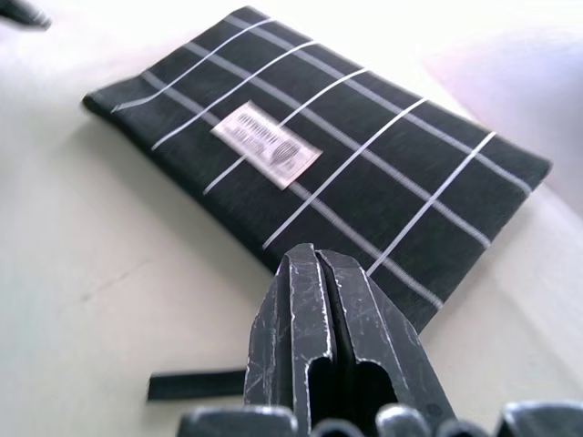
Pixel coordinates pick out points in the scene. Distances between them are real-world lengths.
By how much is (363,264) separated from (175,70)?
16.6 centimetres

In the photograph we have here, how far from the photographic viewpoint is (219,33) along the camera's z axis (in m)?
0.23

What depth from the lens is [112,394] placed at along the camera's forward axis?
5.62 inches

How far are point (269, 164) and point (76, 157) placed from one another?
0.370 ft

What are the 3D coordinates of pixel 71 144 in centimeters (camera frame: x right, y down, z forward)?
(-12.5, -4.3, 20.7)

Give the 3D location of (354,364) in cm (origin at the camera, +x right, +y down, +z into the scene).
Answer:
(1.1, 2.3, 5.7)

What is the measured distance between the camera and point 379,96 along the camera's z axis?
19.8 centimetres

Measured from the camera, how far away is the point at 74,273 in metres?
0.17

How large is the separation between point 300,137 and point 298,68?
53mm

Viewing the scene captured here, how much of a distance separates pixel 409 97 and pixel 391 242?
93 mm

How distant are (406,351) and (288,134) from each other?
146 millimetres

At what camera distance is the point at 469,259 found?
14.8 cm

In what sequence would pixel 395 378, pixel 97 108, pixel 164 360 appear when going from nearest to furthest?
1. pixel 395 378
2. pixel 164 360
3. pixel 97 108

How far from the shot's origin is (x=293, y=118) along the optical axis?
19.3 cm

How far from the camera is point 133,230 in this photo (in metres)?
0.18

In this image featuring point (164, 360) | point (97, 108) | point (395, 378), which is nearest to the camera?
point (395, 378)

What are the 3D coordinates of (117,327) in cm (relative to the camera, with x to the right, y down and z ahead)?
(-7.4, 4.8, 15.6)

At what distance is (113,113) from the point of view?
20.3cm

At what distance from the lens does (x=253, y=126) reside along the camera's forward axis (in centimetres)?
19.2

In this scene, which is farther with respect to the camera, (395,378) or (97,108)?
(97,108)

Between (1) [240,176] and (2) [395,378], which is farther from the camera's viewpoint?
(1) [240,176]

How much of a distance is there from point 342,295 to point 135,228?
0.14 metres

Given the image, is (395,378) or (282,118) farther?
(282,118)
